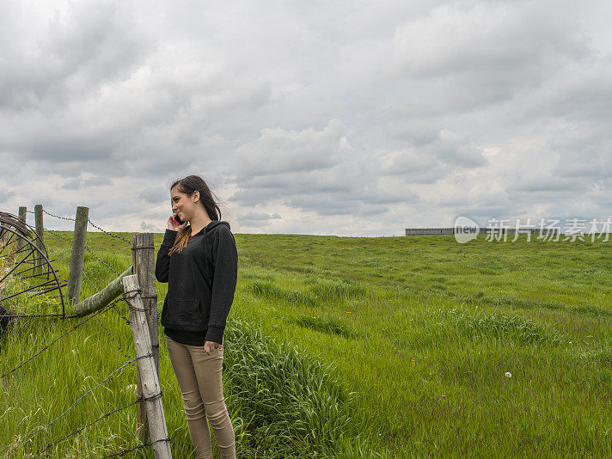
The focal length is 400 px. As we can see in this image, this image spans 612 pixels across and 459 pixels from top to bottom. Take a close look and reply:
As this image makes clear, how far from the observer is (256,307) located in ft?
26.8

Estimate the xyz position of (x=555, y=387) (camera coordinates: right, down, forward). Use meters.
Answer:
(3.57, 2.26, 5.73)

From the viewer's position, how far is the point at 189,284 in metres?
3.24

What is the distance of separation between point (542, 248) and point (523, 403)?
3374 centimetres

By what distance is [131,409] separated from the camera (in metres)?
3.96

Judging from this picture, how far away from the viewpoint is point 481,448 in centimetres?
423

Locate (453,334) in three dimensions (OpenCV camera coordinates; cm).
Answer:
(291, 209, 790)

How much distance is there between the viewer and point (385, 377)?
5.76m

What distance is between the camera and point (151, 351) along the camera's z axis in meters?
3.34

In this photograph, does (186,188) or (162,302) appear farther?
(162,302)

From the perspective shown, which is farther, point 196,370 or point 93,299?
point 93,299

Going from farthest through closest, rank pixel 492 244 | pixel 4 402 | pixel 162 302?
pixel 492 244 > pixel 162 302 > pixel 4 402

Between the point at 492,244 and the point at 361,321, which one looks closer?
the point at 361,321

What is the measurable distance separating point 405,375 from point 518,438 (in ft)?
5.94

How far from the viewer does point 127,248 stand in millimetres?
33144

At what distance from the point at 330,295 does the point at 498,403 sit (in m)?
7.14

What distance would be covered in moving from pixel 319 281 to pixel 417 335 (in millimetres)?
5777

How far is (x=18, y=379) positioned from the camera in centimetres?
439

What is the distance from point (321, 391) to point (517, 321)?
5.54m

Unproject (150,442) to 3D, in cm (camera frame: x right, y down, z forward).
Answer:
(-140, 191, 355)

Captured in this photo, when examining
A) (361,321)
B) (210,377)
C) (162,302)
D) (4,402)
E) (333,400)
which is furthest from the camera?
(361,321)

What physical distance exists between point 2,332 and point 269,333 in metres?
3.68

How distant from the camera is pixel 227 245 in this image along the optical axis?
3160 mm
